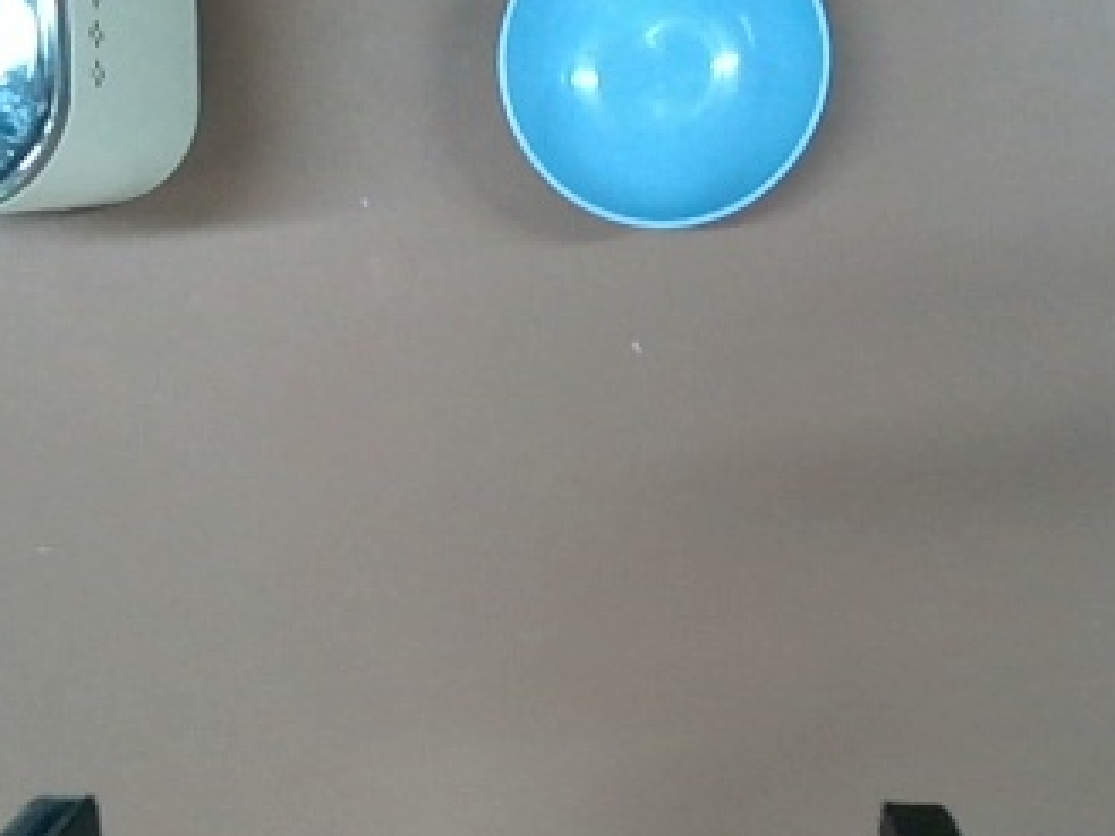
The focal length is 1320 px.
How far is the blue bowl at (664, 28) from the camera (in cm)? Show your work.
Actual size ~ 13.5 cm
Edge pixels: (501, 59), (827, 59)
Size in pixels = 827 - 501 = 326 px
Distance from the camera = focal length * actual size / size in pixels = 1320 * 13.5 / 326 = 54.7 cm
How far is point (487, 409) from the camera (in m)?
0.61
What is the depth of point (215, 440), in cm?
61.6
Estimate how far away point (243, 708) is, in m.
0.64
